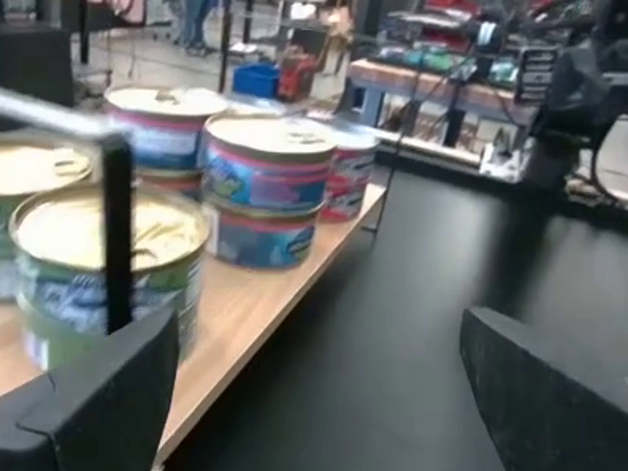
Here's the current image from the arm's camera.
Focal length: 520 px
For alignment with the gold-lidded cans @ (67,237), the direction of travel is left.
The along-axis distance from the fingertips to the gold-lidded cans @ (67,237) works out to 0.115 m.
